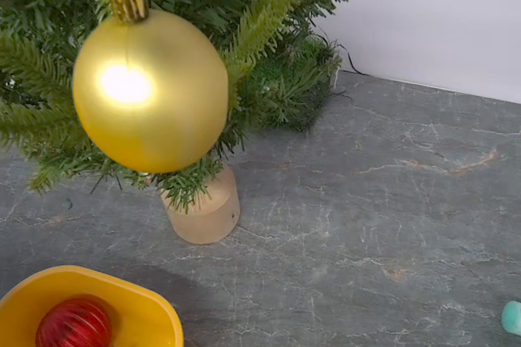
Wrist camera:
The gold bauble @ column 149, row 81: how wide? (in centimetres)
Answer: 5.6 centimetres
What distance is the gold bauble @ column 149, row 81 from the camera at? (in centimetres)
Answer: 13.1 centimetres
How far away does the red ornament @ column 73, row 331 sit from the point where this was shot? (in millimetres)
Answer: 310 millimetres
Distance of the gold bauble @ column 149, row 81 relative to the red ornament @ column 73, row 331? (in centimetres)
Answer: 25.4 centimetres
